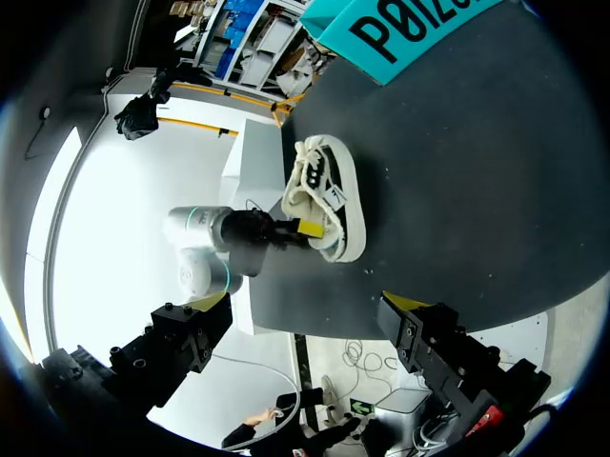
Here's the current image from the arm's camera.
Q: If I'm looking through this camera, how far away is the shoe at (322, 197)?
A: 30.0 centimeters
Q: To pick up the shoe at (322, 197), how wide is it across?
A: 13.2 centimeters
